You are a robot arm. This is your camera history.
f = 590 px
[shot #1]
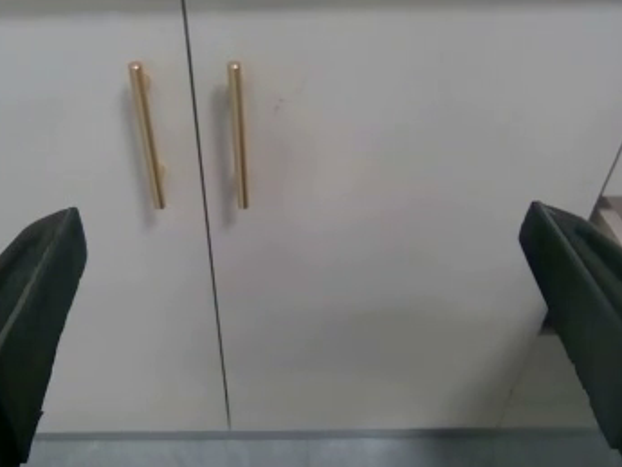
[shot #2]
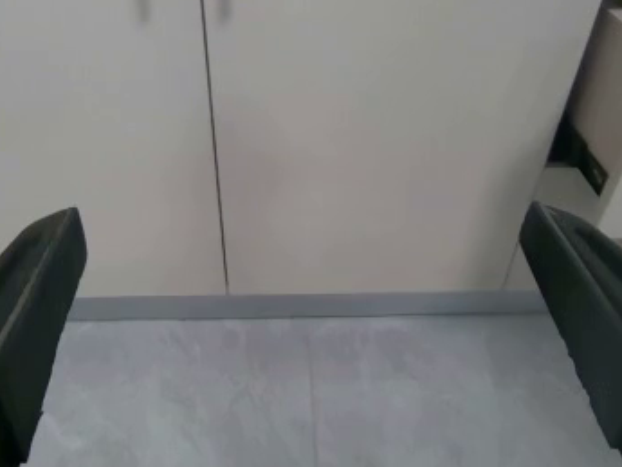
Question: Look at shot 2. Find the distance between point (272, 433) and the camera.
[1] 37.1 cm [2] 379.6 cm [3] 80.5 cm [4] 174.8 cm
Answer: 3

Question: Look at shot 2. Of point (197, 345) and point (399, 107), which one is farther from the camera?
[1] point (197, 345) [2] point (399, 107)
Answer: 1

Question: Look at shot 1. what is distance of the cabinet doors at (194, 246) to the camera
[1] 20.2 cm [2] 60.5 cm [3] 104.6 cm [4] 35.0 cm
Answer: 2

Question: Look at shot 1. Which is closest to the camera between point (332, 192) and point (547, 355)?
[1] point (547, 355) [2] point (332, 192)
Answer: 2

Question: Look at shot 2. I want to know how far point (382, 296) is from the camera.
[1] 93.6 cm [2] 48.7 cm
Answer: 1

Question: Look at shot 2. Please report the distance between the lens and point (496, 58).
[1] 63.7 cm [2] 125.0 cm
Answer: 1

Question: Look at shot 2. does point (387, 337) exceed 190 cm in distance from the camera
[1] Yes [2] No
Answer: 2

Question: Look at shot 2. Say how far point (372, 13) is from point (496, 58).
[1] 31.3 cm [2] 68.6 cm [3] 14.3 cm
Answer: 3

